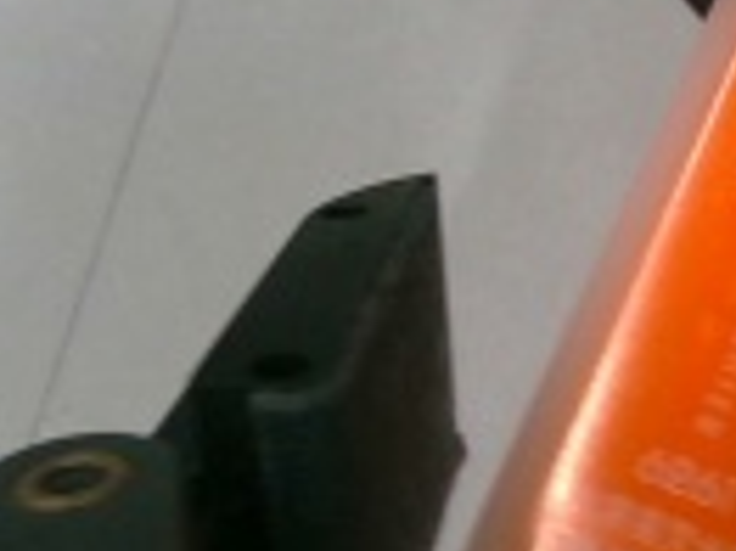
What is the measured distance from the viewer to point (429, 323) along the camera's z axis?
0.10 metres

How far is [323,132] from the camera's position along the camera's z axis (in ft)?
0.54

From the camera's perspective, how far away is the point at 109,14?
17.8cm

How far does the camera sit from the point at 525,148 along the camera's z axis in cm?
15.5

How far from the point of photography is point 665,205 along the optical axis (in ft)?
0.29

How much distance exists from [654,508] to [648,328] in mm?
13

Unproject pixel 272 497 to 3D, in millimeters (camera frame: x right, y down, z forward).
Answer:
(-6, 14, 80)

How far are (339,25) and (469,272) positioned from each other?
0.126ft

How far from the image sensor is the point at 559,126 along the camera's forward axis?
0.15 meters

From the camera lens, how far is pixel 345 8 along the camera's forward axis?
0.551 feet

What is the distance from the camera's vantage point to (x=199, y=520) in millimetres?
80

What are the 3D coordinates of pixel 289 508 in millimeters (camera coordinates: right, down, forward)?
(-5, 15, 79)

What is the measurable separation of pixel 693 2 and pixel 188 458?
5.7 centimetres

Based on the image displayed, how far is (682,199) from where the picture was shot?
0.284ft

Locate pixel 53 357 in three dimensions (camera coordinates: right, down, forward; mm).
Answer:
(-38, 11, 167)

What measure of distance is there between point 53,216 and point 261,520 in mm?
99

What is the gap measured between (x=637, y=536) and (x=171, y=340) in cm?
9.4
